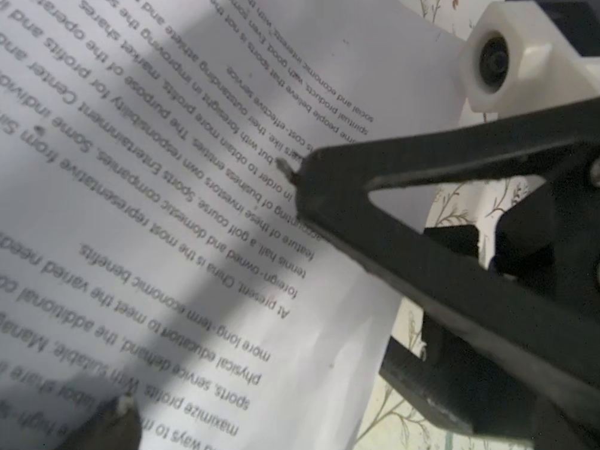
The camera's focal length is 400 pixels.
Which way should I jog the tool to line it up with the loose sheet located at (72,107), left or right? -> Left, that's it.
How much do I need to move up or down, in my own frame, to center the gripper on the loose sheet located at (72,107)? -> You need 61 mm up.
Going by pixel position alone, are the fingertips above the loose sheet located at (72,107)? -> No.
